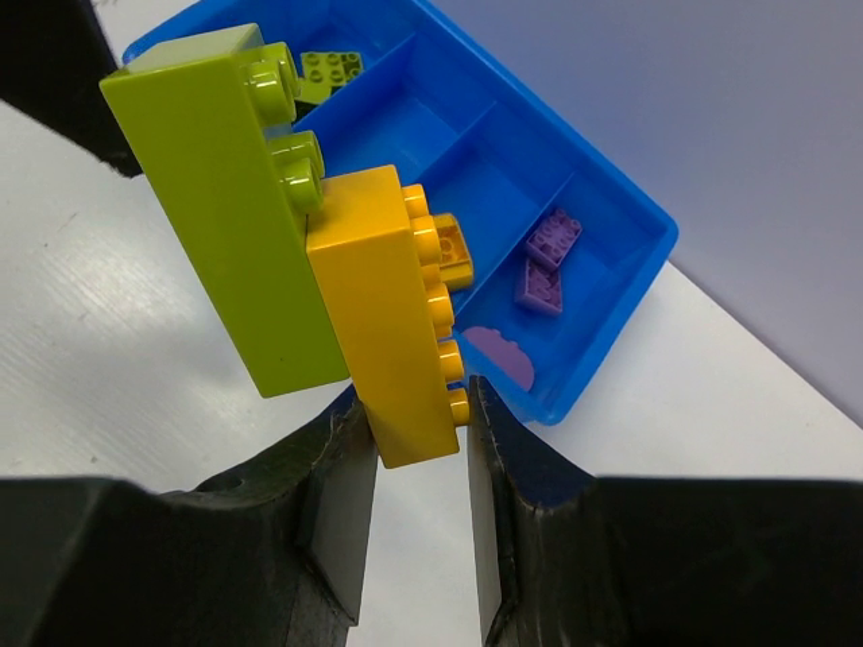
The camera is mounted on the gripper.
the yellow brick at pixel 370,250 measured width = 2.3 cm
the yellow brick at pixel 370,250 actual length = 6.9 cm
